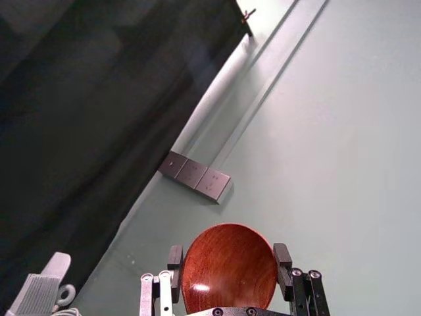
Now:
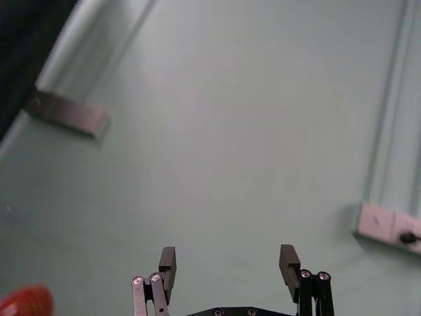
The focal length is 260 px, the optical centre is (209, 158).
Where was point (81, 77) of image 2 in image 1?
[210, 141]
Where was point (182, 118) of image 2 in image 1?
[311, 193]
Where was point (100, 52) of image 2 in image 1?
[229, 118]
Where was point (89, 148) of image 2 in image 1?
[210, 213]
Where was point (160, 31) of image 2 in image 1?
[290, 99]
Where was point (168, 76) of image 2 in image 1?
[297, 145]
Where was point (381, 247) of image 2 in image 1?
out of view
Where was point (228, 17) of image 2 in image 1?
[369, 83]
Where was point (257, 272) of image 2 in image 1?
out of view
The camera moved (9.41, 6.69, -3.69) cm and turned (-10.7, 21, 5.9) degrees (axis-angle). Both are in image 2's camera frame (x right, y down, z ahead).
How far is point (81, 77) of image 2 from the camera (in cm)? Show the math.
In image 1: (210, 141)
Lens distortion: small
Without the rotation = (210, 141) rotated by (10.7, -21, -5.9) degrees = (104, 93)
Disparity in x = 104 - 81 = 23 px
Pixels from centre = 104 - 209 = -105 px
Depth = (focal length · move right - pixels from centre · move ahead) / disparity = (260 · 9.41 - (-105) · (-3.69)) / 23 = (2446.6 - 387.45) / 23 = 2059.15 / 23 = 89.5 cm
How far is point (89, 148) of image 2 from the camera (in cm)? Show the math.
In image 1: (210, 213)
Lens distortion: small
Without the rotation = (210, 213) rotated by (10.7, -21, -5.9) degrees = (115, 170)
Disparity in x = 115 - 89 = 26 px
Pixels from centre = 115 - 209 = -94 px
Depth = (focal length · move right - pixels from centre · move ahead) / disparity = (260 · 9.41 - (-94) · (-3.69)) / 26 = (2446.6 - 346.86) / 26 = 2099.74 / 26 = 80.8 cm
